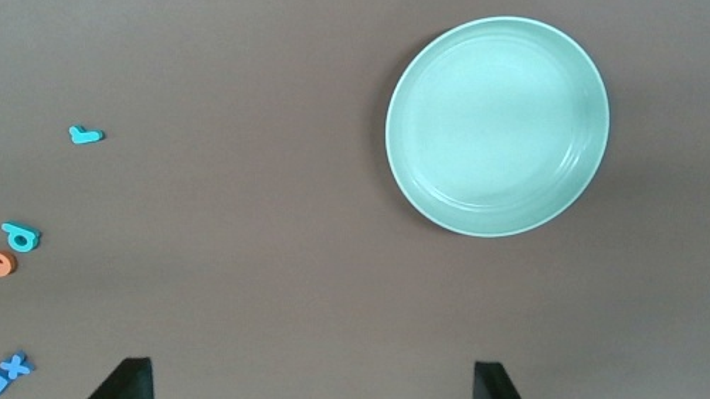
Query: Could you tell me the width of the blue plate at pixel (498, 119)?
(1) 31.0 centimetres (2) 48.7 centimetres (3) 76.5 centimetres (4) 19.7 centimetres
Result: 4
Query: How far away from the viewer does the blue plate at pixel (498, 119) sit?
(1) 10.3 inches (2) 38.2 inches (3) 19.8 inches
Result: 3
